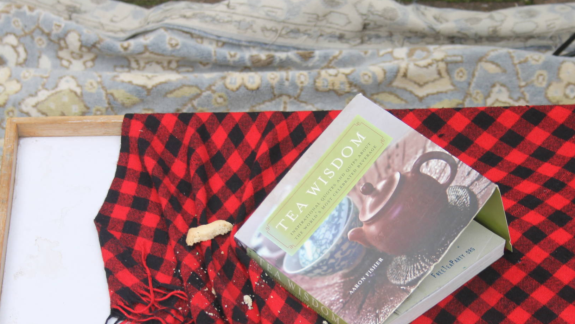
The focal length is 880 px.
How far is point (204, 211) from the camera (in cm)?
67.8
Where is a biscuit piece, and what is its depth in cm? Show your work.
Pixel: (208, 232)
Edges: (185, 239), (231, 224)
Size in the image = sqrt((231 - 185)**2 + (239 - 224)**2) = 48 px
Actual size ~ 3.7 cm
Distance = focal length * actual size / size in the image = 880 * 3.7 / 48 = 67.8 cm
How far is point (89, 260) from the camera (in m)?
0.670
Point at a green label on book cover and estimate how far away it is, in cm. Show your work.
Pixel: (324, 185)
Edges: (275, 242), (376, 127)
Size in the image = sqrt((376 - 275)**2 + (242 - 127)**2) = 153 px
Actual size ~ 11.0 cm
Distance = focal length * actual size / size in the image = 880 * 11.0 / 153 = 63.3 cm
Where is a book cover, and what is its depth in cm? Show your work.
Pixel: (369, 221)
Edges: (263, 266), (477, 173)
Size in the image = sqrt((477 - 263)**2 + (266 - 173)**2) = 233 px
Actual size ~ 16.5 cm
Distance = focal length * actual size / size in the image = 880 * 16.5 / 233 = 62.3 cm
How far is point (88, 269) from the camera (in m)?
0.666
